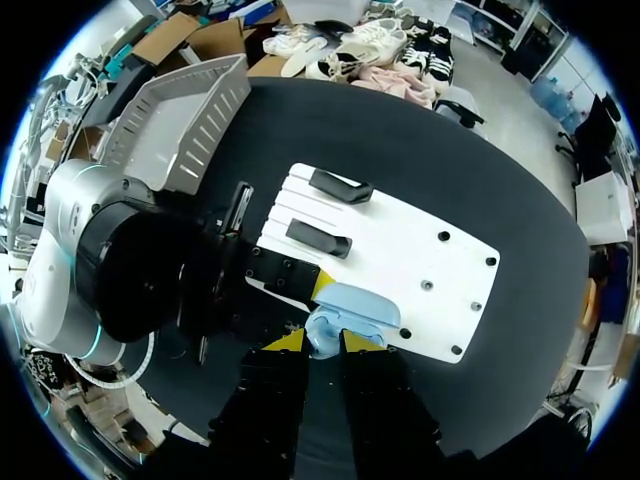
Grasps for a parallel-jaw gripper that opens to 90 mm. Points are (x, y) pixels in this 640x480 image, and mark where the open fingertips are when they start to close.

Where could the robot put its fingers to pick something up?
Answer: [[333, 208], [347, 176]]

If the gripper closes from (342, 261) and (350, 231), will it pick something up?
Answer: No

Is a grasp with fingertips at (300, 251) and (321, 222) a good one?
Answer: Yes

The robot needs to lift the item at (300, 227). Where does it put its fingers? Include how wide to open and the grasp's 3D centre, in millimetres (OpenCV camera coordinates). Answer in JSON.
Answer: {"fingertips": [[294, 263], [329, 211]], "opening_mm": 69, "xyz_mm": [-14, -15, 231]}

